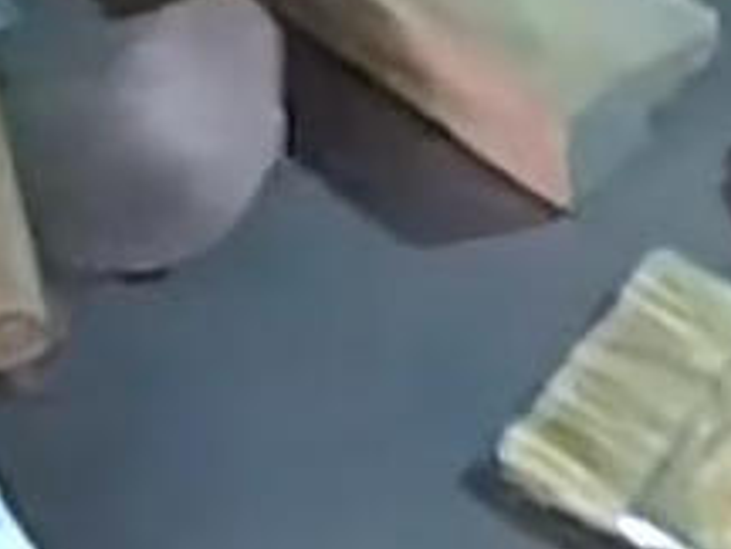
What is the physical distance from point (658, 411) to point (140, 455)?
0.460 feet

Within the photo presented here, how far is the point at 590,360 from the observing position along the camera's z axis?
655 mm

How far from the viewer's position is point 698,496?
62.3 centimetres

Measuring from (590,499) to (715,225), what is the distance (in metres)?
0.115

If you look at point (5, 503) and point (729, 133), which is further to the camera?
point (729, 133)

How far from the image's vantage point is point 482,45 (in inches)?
26.64

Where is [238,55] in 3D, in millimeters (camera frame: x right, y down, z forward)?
(-37, -64, 691)

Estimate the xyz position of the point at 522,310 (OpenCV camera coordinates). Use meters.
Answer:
(0.044, 0.010, 0.666)

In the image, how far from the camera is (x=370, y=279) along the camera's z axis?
672mm

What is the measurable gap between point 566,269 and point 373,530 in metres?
0.105

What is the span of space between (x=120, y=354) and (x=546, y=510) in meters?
0.129

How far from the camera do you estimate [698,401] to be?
644mm

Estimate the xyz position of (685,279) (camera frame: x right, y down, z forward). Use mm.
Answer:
(90, 1, 669)

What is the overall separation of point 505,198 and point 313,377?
0.084 meters

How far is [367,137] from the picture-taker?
70.7 centimetres

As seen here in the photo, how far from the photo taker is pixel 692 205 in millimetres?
703

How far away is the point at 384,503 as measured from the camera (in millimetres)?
626

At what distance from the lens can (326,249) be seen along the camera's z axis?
2.225 feet
